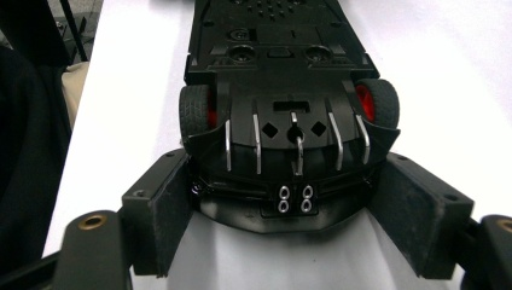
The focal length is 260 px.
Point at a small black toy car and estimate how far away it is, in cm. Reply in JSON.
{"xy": [290, 108], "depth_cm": 7.3}
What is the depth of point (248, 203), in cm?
7.7
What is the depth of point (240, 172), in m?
0.07
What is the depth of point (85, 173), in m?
0.11
